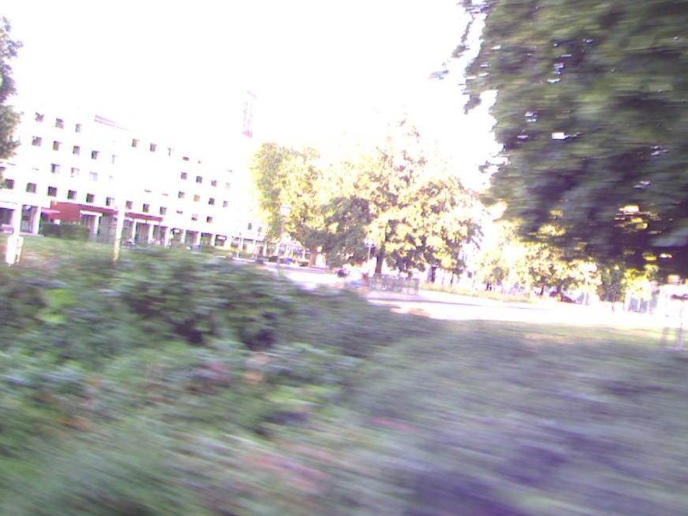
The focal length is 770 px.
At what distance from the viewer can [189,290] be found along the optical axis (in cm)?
627

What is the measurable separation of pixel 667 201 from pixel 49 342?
523 centimetres

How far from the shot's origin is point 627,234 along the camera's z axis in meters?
11.2

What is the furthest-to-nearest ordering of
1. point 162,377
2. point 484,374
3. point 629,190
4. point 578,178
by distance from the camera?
1. point 578,178
2. point 629,190
3. point 162,377
4. point 484,374

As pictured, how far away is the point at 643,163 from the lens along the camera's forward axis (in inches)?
284

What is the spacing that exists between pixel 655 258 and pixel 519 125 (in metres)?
3.27

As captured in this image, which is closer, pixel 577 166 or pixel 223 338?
pixel 223 338

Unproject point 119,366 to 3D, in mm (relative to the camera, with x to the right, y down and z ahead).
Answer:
(-1387, 658, 5024)

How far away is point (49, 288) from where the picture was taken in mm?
6699

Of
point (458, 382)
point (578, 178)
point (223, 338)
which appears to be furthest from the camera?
point (578, 178)

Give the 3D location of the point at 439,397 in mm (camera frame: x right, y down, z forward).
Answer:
(481, 674, 3815)

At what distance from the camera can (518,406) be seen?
13.3 feet

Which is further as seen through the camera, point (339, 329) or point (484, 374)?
point (339, 329)

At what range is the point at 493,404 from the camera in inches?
157

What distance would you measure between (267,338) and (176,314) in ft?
3.15

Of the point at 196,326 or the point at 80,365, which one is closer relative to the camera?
the point at 80,365

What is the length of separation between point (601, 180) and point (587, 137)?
1.80 ft

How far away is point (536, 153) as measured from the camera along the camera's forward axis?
1012 centimetres

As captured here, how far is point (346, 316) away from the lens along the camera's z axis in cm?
650

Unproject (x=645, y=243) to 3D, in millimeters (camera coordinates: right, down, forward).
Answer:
(4311, -204, 10659)

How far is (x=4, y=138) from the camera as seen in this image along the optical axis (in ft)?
91.1

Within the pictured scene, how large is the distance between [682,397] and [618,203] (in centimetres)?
353

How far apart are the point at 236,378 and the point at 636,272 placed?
728 cm
